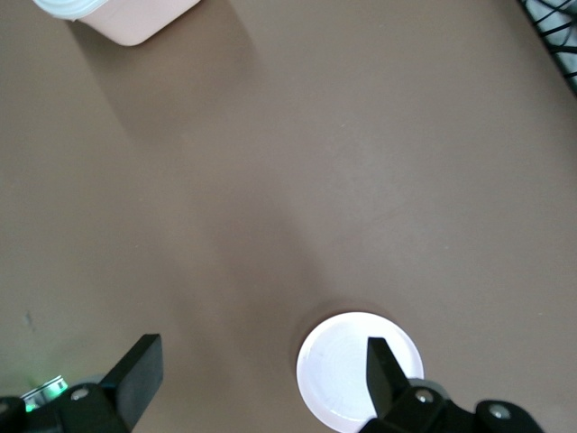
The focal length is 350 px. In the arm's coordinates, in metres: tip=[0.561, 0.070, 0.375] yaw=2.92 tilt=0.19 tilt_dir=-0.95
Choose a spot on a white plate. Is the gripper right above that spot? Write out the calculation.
White plate: at (347, 370)
Spot straight below the gripper: (317, 258)
Gap right in the image: about 0.046 m
Gap up in the image: about -0.170 m
Image right, in the arm's axes = (cos(yaw), sin(yaw)) = (cos(2.92), sin(2.92)) = (-0.976, 0.220)
Image up, in the arm's axes = (-sin(yaw), cos(yaw)) = (-0.220, -0.976)
Move = gap right * image right + gap up * image up = 0.046 * (-0.976, 0.220) + (-0.170) * (-0.220, -0.976) = (-0.007, 0.176) m
New position = tip + move = (0.561, 0.070) + (-0.007, 0.176) = (0.554, 0.246) m
Length of the move = sqrt((-0.007)^2 + 0.176^2) = 0.176 m
Lined up (within 0.02 m)? 0.176 >= 0.02, so no
